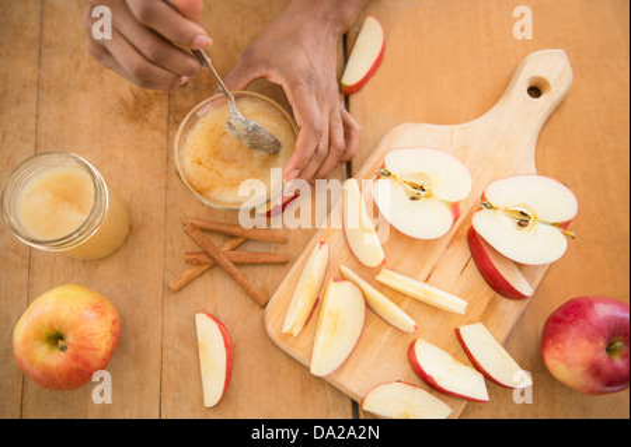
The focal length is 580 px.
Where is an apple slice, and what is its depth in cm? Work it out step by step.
Location: (526, 217)
Edges: (474, 215), (570, 220)
Apparent size = √((570 − 474)² + (220 − 215)²) = 96 px
Physical size ≈ 6.9 cm
Depth = focal length × physical size / apparent size = 580 × 6.9 / 96 = 41.7 cm
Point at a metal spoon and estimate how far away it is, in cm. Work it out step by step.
Location: (240, 121)
Edges: (194, 51), (271, 153)
Apparent size = √((271 − 194)² + (153 − 51)²) = 128 px
Physical size ≈ 8.5 cm
Depth = focal length × physical size / apparent size = 580 × 8.5 / 128 = 38.5 cm
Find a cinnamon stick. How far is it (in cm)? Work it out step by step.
Location: (239, 230)
Edges: (182, 220), (286, 238)
Apparent size = √((286 − 182)² + (238 − 220)²) = 106 px
Physical size ≈ 7.8 cm
Depth = focal length × physical size / apparent size = 580 × 7.8 / 106 = 42.7 cm
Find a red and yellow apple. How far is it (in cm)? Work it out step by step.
Location: (66, 337)
Edges: (23, 372), (110, 301)
Apparent size = √((110 − 23)² + (372 − 301)²) = 112 px
Physical size ≈ 7.5 cm
Depth = focal length × physical size / apparent size = 580 × 7.5 / 112 = 38.8 cm
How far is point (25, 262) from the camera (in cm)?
43.3
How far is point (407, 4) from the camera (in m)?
0.487
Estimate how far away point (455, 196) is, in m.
0.424
